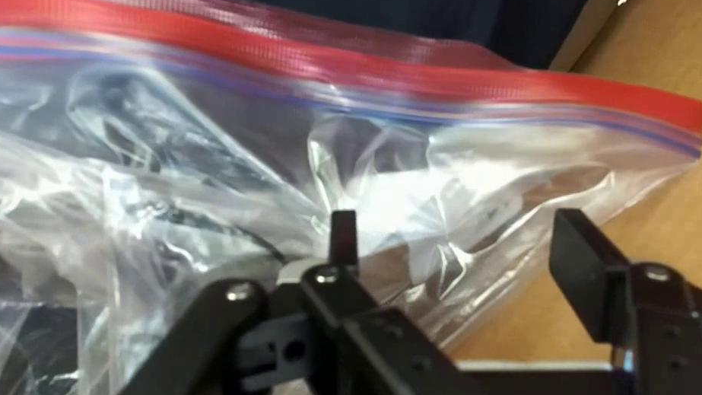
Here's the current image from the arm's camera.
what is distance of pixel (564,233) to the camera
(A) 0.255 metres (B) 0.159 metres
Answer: B
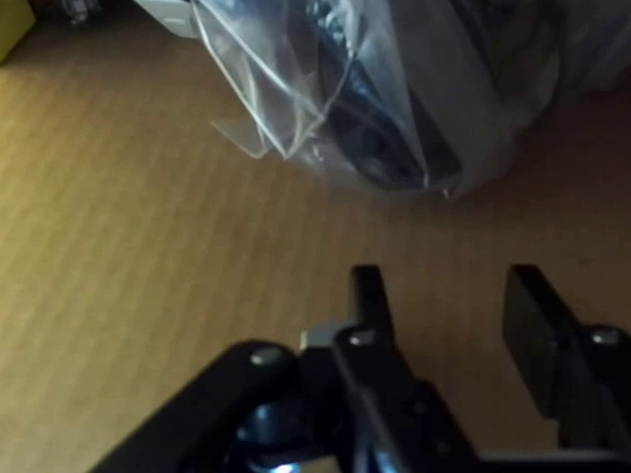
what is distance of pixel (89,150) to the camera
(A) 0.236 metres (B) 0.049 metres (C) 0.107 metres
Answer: A
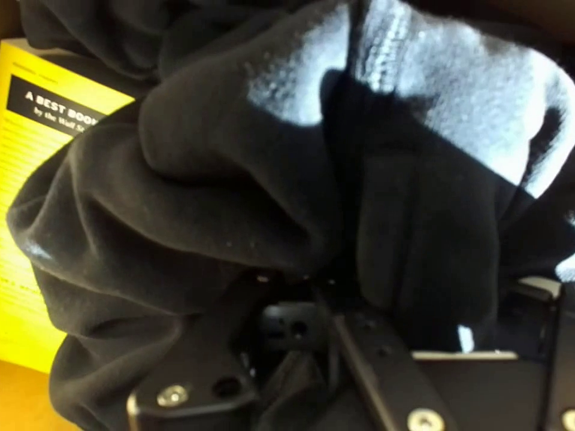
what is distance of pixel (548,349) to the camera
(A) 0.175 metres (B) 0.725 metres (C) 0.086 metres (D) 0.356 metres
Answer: C
